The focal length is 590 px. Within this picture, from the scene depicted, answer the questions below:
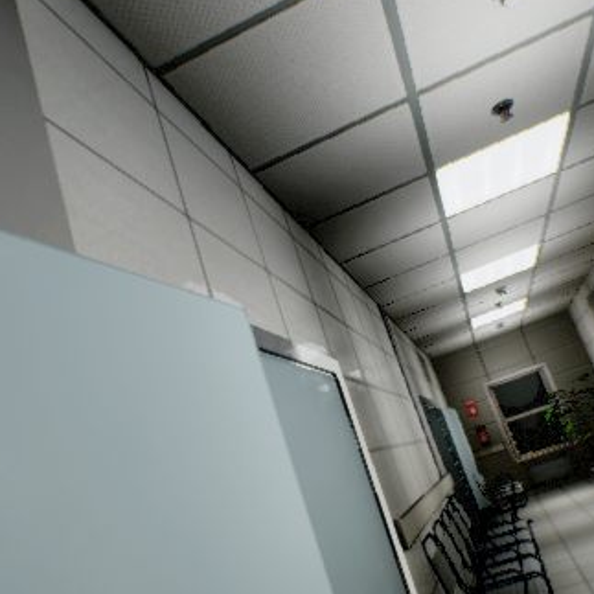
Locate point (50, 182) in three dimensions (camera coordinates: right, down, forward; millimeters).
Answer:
(-565, -258, 1407)

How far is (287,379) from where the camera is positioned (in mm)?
2553

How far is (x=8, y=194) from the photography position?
49.0 inches

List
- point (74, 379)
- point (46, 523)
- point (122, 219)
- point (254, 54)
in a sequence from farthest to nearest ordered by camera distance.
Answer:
point (254, 54) > point (122, 219) > point (74, 379) > point (46, 523)

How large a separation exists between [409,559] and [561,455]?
9331 millimetres

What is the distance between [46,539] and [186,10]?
2.03 m

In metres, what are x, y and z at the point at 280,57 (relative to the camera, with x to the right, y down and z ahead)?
(-0.06, -1.04, 2.65)

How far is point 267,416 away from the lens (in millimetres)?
1561

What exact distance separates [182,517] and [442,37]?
2.58 metres

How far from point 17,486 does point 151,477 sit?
0.28 metres

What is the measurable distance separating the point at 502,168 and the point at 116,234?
3542 millimetres

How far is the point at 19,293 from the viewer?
956mm

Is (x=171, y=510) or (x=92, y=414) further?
(x=171, y=510)

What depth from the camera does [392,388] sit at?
5.56 metres

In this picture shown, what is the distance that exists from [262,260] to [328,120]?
853 mm

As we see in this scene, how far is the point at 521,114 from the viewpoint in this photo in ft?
12.4

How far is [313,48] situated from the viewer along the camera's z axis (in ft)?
8.73

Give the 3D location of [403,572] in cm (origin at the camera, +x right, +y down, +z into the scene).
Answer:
(58, 151, 308)

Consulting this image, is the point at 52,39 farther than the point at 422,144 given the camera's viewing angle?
No

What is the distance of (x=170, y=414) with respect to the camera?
46.2 inches

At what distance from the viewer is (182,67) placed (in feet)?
8.32

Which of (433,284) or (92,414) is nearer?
(92,414)

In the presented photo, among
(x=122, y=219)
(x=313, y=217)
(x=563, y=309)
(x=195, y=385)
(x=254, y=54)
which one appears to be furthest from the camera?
(x=563, y=309)
